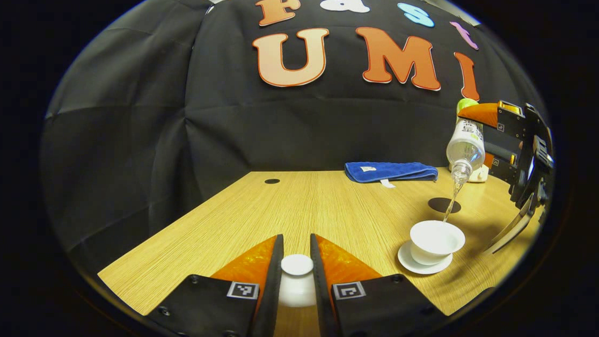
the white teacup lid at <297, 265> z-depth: 10 cm
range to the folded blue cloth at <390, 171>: 58 cm
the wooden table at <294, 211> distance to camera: 39 cm
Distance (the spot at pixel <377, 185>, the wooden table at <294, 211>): 31 cm
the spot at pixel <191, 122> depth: 60 cm
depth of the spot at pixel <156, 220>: 44 cm
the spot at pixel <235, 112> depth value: 63 cm
